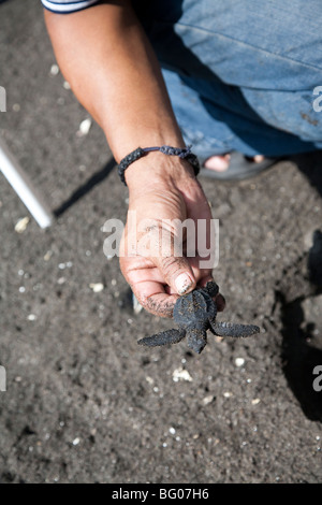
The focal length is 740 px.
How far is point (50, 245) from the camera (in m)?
0.94
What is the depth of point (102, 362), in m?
0.82
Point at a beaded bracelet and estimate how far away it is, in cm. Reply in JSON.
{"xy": [161, 149], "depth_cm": 67.5}
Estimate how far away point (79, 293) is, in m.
0.88
